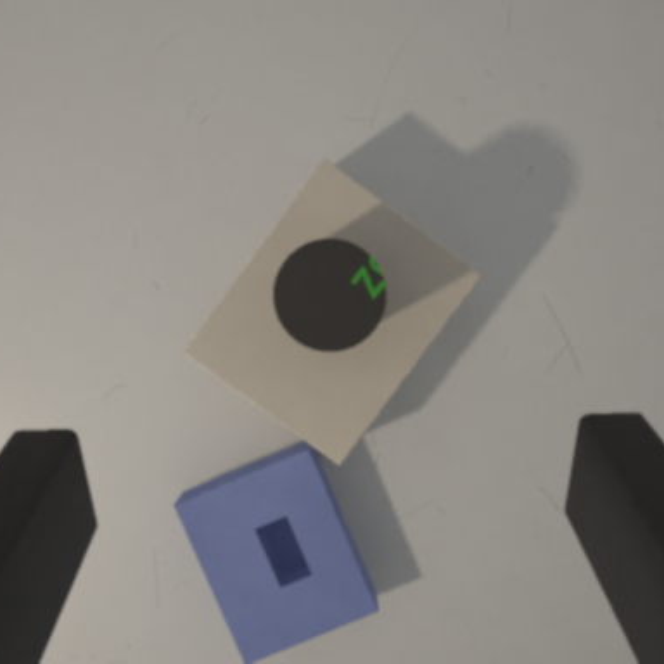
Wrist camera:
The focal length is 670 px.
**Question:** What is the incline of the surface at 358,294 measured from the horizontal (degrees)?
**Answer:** Around 0°.

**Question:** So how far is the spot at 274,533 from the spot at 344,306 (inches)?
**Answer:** Around 4 inches.

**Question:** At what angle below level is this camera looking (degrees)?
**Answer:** Around 86°.

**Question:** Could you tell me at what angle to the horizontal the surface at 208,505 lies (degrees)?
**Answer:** Around 0°.

